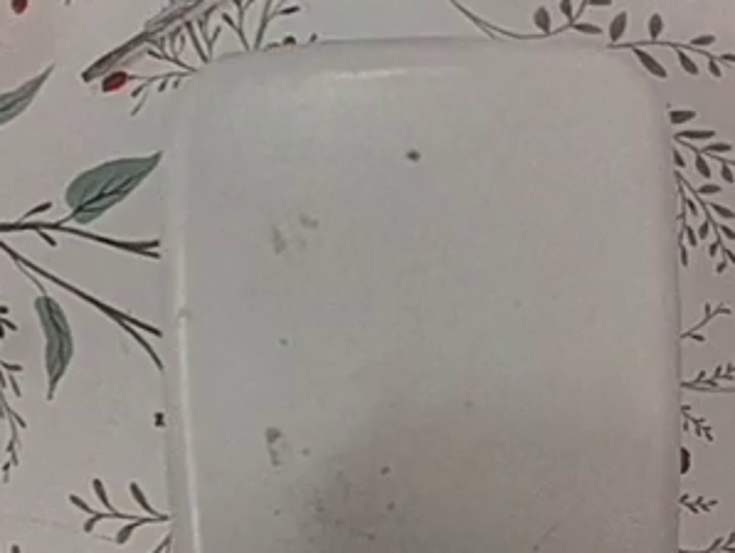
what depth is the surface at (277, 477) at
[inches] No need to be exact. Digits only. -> 3
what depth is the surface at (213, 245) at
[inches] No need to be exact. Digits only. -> 3
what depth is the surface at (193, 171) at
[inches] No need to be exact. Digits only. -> 3
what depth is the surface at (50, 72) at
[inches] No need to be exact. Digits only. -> 9
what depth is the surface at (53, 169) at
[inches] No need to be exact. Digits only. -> 9
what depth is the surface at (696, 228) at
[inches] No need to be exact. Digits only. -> 7
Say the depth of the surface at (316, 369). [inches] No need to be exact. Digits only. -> 3
